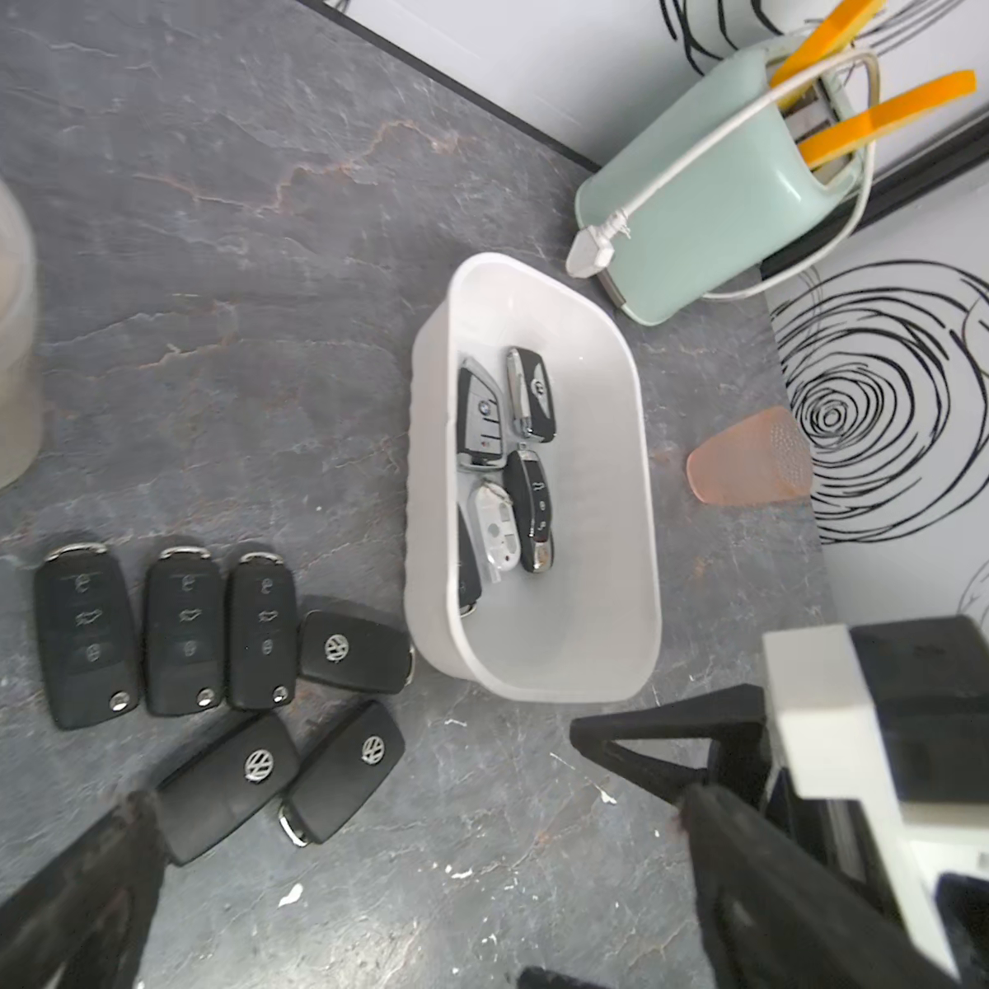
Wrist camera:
Operator: Relative to where the hand is now, is the white storage box at (569,625) left or right?
Robot: Right.
Operator: Distance the end effector must still advance to come level with the white storage box at (569,625)?
Robot: 10 inches.
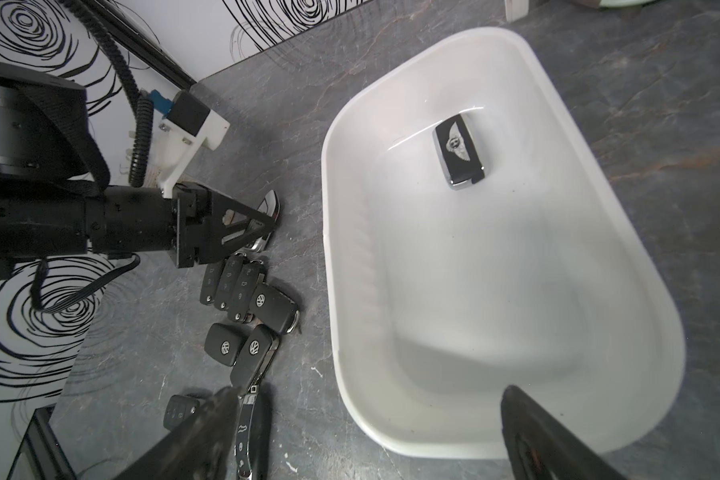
Operator: Relative to where the hand is now, is the storage box at (359,270) left or right?
Robot: Left.
Operator: Distance the end effector must still advance to come level with the storage box at (359,270)?
Robot: 5 inches.
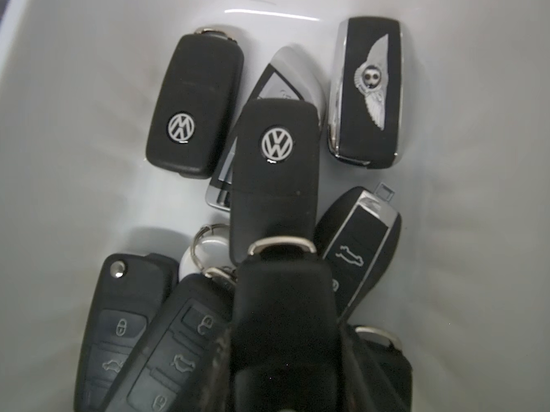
Operator: Relative to where the hand is now, is the flip keys at (122,326) left or right?
Robot: Left.
Operator: Distance the end effector must still advance to come level with the Bentley fob at (367,90)?
Robot: 2 inches.
